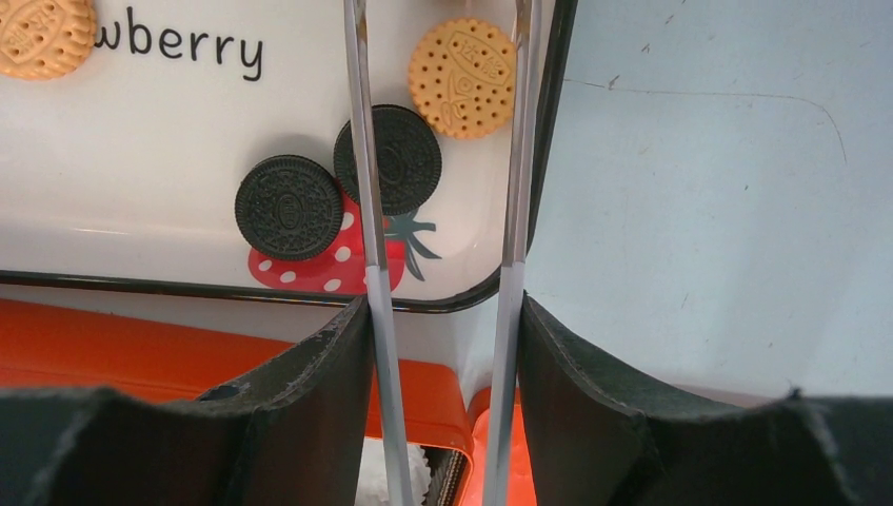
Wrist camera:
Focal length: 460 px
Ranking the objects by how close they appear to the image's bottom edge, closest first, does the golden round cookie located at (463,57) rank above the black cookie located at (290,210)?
no
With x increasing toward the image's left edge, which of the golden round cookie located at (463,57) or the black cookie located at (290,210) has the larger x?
the black cookie
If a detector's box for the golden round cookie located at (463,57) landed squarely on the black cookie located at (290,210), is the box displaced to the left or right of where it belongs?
left
